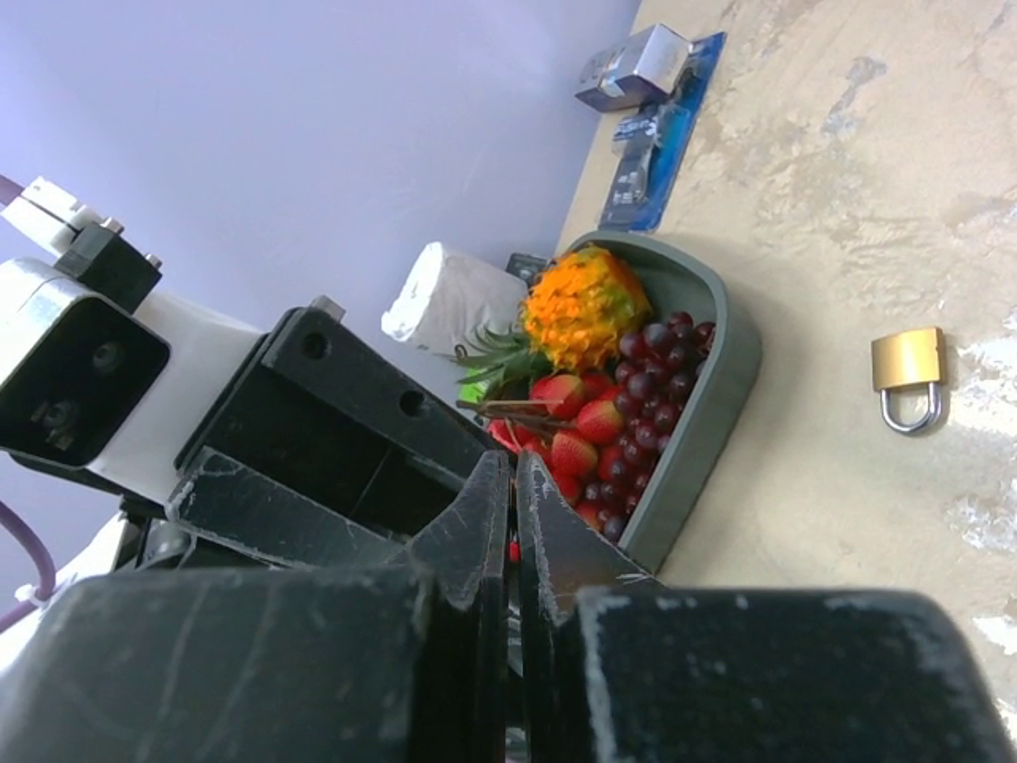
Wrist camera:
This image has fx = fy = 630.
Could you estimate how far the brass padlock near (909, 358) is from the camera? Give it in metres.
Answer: 0.345 m
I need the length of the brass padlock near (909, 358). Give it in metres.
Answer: 0.057 m
